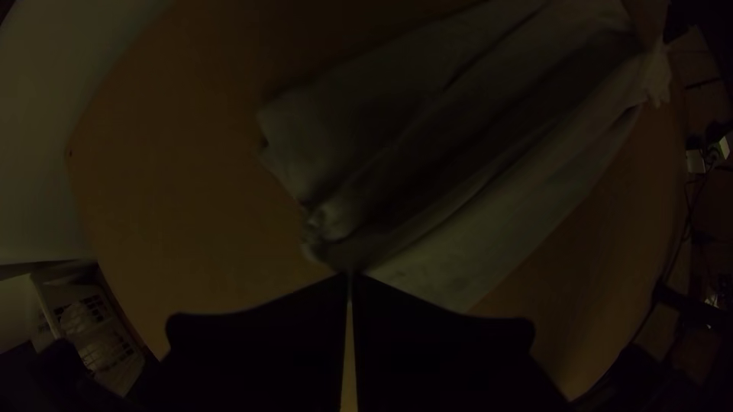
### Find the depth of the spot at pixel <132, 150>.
Approx. 19.3 cm

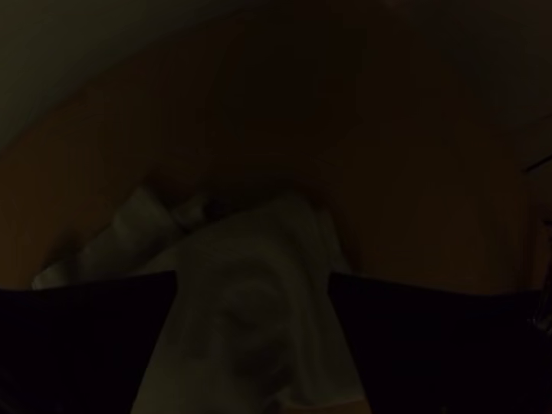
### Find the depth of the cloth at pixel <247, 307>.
Approx. 21.1 cm

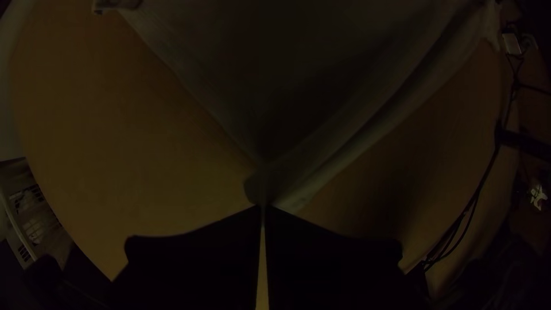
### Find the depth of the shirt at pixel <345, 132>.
Approx. 12.2 cm

